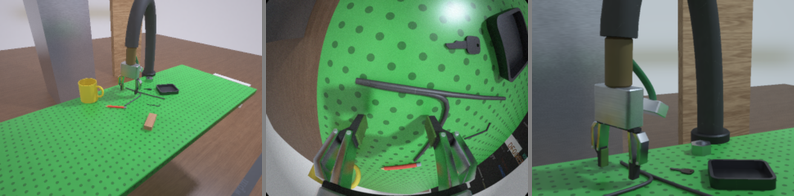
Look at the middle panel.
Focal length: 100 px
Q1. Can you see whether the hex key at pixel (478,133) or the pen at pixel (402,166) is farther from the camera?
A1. Looks like the pen.

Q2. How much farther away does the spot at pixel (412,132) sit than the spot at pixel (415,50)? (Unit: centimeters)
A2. 4.9cm more distance.

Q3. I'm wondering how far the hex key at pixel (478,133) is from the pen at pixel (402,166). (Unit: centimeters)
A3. They're about 16.8cm apart.

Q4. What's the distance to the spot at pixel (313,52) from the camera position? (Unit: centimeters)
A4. Its depth is about 67.3cm.

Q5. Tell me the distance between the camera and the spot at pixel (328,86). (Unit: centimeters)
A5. About 10.5cm from the camera.

